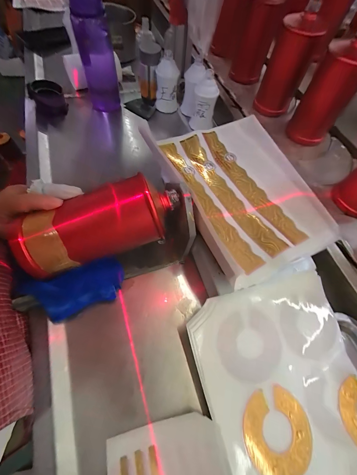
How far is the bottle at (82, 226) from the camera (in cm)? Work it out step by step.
Edges: (11, 253), (178, 197)
True size: about 21.3 cm
Apparent size = sqrt((178 - 11)^2 + (253 - 197)^2) = 176 px
Focal length: about 210 px
Depth = focal length * true size / apparent size = 210 * 21.3 / 176 = 25.4 cm
